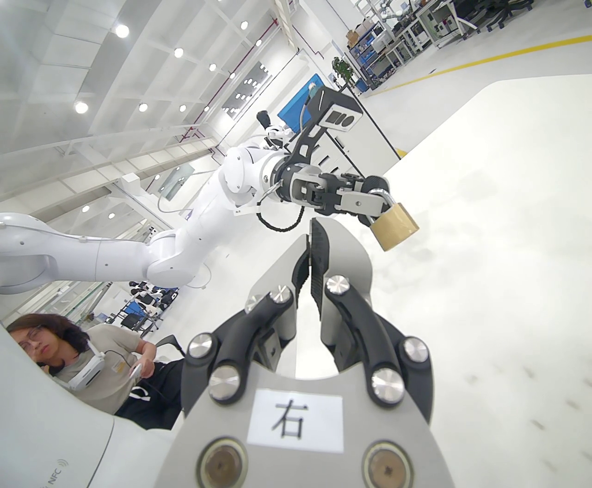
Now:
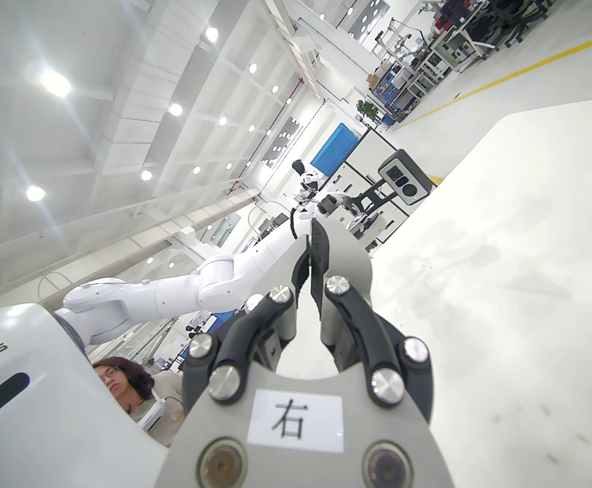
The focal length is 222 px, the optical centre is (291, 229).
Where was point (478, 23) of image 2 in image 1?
[465, 0]
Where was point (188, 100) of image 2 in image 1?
[137, 20]
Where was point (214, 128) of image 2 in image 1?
[168, 59]
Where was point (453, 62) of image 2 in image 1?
[435, 35]
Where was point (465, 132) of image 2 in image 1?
[433, 110]
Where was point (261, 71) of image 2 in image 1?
[230, 1]
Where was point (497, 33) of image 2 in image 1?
[482, 14]
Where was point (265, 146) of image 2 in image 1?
[227, 91]
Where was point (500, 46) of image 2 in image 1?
[481, 28]
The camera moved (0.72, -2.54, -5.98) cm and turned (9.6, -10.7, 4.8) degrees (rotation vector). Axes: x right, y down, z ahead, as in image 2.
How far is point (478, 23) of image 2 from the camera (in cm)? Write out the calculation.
Same point in image 1: (465, 0)
Lens distortion: too large to triangulate
Depth ~ 269.1 cm
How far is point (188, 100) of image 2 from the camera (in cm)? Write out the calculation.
Same point in image 1: (137, 20)
Lens distortion: too large to triangulate
Depth ~ 360.5 cm
